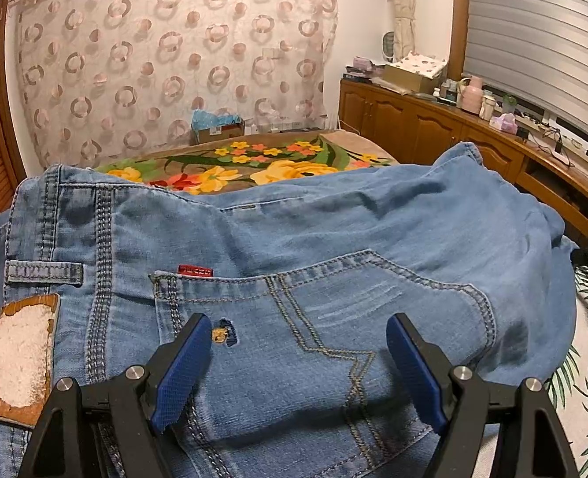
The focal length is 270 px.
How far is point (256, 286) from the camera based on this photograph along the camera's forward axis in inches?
5.53

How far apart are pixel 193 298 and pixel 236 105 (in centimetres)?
174.1

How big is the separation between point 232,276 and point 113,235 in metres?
0.074

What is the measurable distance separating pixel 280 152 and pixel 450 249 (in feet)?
3.123

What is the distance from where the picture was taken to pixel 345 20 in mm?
1459

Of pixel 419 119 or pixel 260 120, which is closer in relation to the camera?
pixel 419 119

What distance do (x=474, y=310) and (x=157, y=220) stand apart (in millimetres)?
175

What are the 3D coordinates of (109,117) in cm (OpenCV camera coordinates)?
(-111.7, -74.4, 125.5)

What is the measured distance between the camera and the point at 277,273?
0.148 metres

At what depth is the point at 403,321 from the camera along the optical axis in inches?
3.83

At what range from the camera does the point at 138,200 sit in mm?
143

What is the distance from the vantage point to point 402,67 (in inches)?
53.29

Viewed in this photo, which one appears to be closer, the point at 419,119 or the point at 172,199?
the point at 172,199

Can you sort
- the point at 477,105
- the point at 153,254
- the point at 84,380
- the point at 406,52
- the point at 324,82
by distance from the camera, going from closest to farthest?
the point at 84,380, the point at 153,254, the point at 477,105, the point at 406,52, the point at 324,82

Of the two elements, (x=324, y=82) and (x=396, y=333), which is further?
(x=324, y=82)

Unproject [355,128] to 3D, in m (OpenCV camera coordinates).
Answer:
(0.435, -0.796, 1.818)

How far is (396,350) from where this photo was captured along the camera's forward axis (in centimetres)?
9.4

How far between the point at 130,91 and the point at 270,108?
3.027 feet

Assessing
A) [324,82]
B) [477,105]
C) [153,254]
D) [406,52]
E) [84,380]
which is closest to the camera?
[84,380]

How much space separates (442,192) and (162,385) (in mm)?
245

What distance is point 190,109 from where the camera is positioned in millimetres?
1481

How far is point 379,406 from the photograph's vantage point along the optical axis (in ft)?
0.296

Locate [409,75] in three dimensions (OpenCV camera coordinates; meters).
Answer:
(0.674, -0.968, 1.294)
